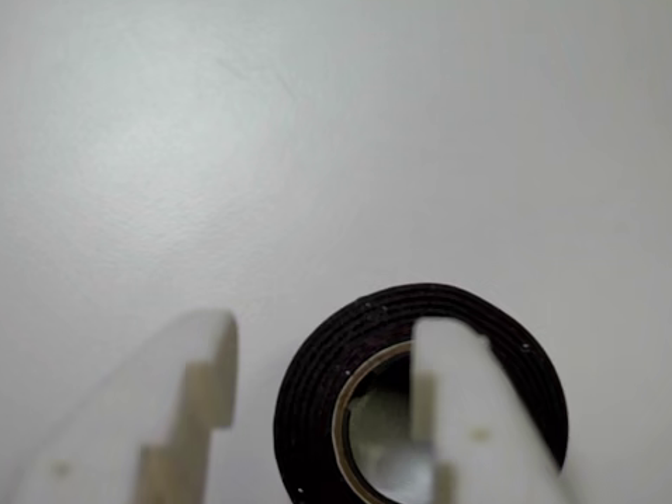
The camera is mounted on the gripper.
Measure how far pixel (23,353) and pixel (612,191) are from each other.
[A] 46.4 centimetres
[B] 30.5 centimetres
B
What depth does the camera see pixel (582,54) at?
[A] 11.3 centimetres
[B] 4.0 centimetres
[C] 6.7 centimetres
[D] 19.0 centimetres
D
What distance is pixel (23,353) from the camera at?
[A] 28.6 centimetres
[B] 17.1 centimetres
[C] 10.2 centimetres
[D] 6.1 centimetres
B
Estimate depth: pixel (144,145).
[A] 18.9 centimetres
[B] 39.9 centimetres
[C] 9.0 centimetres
A
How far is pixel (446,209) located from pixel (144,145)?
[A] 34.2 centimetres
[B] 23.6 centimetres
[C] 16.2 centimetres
C
